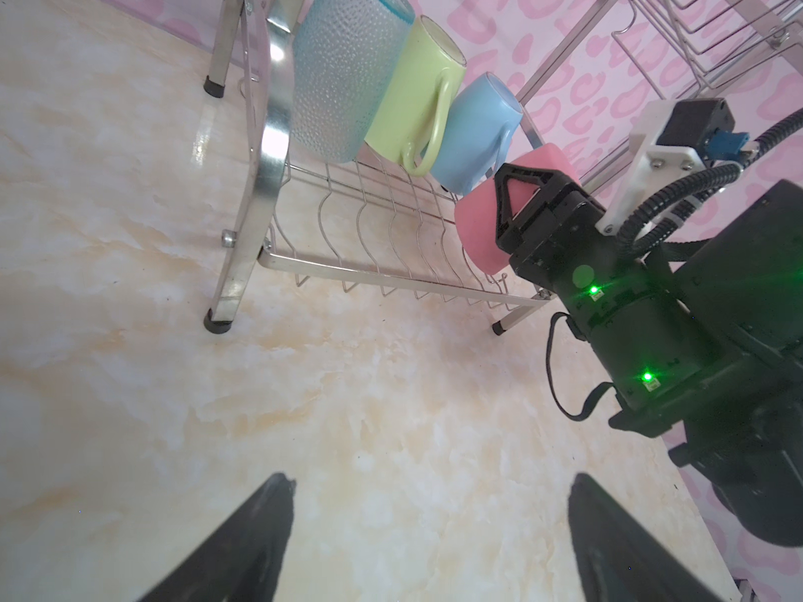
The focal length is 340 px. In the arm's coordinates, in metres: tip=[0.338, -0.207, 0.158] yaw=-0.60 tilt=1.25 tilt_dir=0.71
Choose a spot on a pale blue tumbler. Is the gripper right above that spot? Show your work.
Pale blue tumbler: at (348, 44)
Going straight down, the gripper lands at: (256, 548)
Error right in the image: about -0.061 m (measured in the arm's xy plane; from this camera angle, the point appears right of the landing spot)
Error up in the image: about 0.252 m
Image right, in the arm's axes = (cos(yaw), sin(yaw)) = (cos(-0.60), sin(-0.60)) = (0.825, -0.565)
Image up, in the arm's axes = (-sin(yaw), cos(yaw)) = (0.565, 0.825)
Move = error right * image right + error up * image up = -0.061 * (0.825, -0.565) + 0.252 * (0.565, 0.825) = (0.092, 0.242) m
Goal = tip + move = (0.338, -0.207) + (0.092, 0.242) = (0.430, 0.035) m
Distance to move = sqrt(0.092^2 + 0.242^2) = 0.259 m
Lined up (within 0.02 m)? 0.259 >= 0.02, so no
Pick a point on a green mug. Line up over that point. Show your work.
Green mug: at (408, 126)
Going straight down, the gripper lands at: (256, 548)
Error right in the image: about 0.014 m
Error up in the image: about 0.307 m
Image right, in the arm's axes = (cos(yaw), sin(yaw)) = (cos(-0.60), sin(-0.60)) = (0.825, -0.565)
Image up, in the arm's axes = (-sin(yaw), cos(yaw)) = (0.565, 0.825)
Move = error right * image right + error up * image up = 0.014 * (0.825, -0.565) + 0.307 * (0.565, 0.825) = (0.185, 0.245) m
Goal = tip + move = (0.338, -0.207) + (0.185, 0.245) = (0.523, 0.038) m
Distance to move = sqrt(0.185^2 + 0.245^2) = 0.307 m
Lined up before the move (within 0.02 m)? 0.307 >= 0.02, so no
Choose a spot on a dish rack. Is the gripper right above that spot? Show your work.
Dish rack: at (378, 216)
Going straight down, the gripper lands at: (256, 548)
Error right in the image: about 0.040 m
Error up in the image: about 0.295 m
Image right, in the arm's axes = (cos(yaw), sin(yaw)) = (cos(-0.60), sin(-0.60)) = (0.825, -0.565)
Image up, in the arm's axes = (-sin(yaw), cos(yaw)) = (0.565, 0.825)
Move = error right * image right + error up * image up = 0.040 * (0.825, -0.565) + 0.295 * (0.565, 0.825) = (0.200, 0.221) m
Goal = tip + move = (0.338, -0.207) + (0.200, 0.221) = (0.538, 0.014) m
Distance to move = sqrt(0.200^2 + 0.221^2) = 0.298 m
Lined up (within 0.02 m)? 0.298 >= 0.02, so no
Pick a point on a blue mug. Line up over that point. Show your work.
Blue mug: at (485, 109)
Going straight down, the gripper lands at: (256, 548)
Error right in the image: about 0.077 m
Error up in the image: about 0.344 m
Image right, in the arm's axes = (cos(yaw), sin(yaw)) = (cos(-0.60), sin(-0.60)) = (0.825, -0.565)
Image up, in the arm's axes = (-sin(yaw), cos(yaw)) = (0.565, 0.825)
Move = error right * image right + error up * image up = 0.077 * (0.825, -0.565) + 0.344 * (0.565, 0.825) = (0.258, 0.240) m
Goal = tip + move = (0.338, -0.207) + (0.258, 0.240) = (0.596, 0.033) m
Distance to move = sqrt(0.258^2 + 0.240^2) = 0.352 m
Lined up before the move (within 0.02 m)? 0.352 >= 0.02, so no
